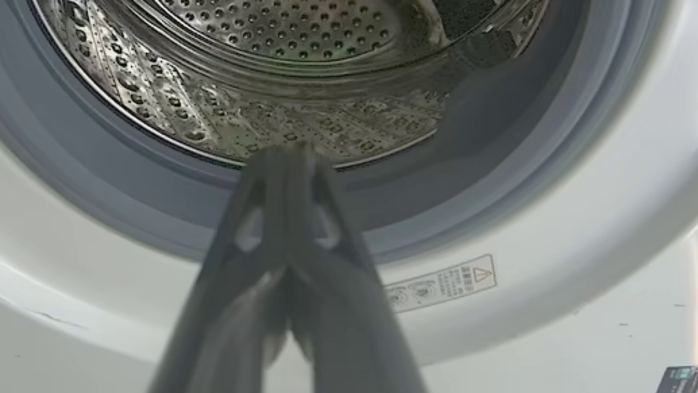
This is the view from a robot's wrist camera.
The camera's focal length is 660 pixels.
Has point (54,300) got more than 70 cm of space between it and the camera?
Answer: No
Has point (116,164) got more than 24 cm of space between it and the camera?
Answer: Yes
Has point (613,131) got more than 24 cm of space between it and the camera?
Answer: Yes
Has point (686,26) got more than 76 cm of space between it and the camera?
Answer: No
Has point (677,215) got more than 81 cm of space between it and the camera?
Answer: No
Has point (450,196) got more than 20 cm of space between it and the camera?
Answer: Yes
